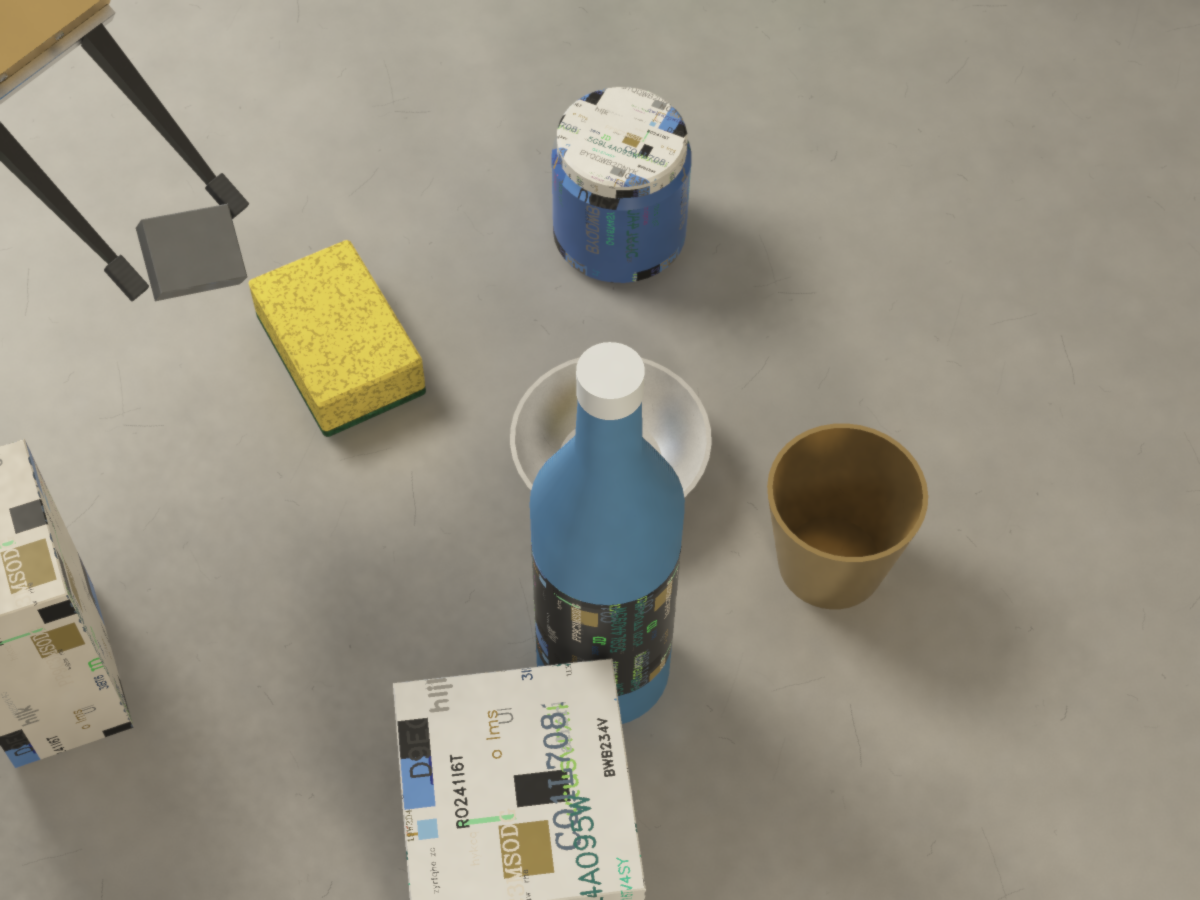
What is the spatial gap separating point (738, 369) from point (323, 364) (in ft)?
0.848

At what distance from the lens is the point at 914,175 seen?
1282 mm

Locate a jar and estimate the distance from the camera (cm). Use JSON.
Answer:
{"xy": [620, 184], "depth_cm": 114.8}

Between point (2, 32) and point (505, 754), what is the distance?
421 millimetres

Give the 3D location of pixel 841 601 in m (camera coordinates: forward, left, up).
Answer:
(1.096, -0.139, -0.087)

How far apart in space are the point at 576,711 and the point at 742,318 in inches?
13.68

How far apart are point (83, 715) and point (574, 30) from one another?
0.602 m

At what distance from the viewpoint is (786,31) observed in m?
1.350

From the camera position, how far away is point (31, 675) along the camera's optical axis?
3.209 ft

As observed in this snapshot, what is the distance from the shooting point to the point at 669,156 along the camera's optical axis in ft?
3.802

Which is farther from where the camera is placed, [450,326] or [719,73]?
[719,73]

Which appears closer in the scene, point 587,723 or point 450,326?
point 587,723

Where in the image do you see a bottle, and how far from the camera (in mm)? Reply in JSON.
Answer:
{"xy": [608, 537], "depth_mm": 900}

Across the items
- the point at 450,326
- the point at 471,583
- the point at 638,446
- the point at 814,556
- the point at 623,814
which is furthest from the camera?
the point at 450,326

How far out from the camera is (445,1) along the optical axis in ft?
4.470

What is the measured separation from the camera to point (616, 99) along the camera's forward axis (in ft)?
3.880

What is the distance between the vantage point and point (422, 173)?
1279mm

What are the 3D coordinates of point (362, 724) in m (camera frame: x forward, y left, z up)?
(1.069, 0.133, -0.154)

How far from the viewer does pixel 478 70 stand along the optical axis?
1328 mm
